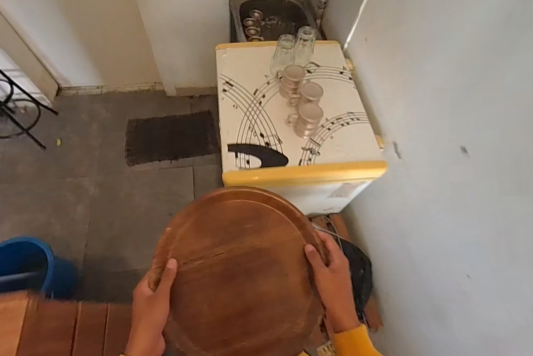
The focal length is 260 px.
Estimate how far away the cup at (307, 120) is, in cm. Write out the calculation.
Edge pixels: (293, 131), (320, 107)
Physical size ≈ 11.6 cm
Size in the image = √((320 − 293)² + (131 − 107)²) = 36 px
Distance = focal length × physical size ÷ size in the image = 260 × 11.6 ÷ 36 = 83.8 cm
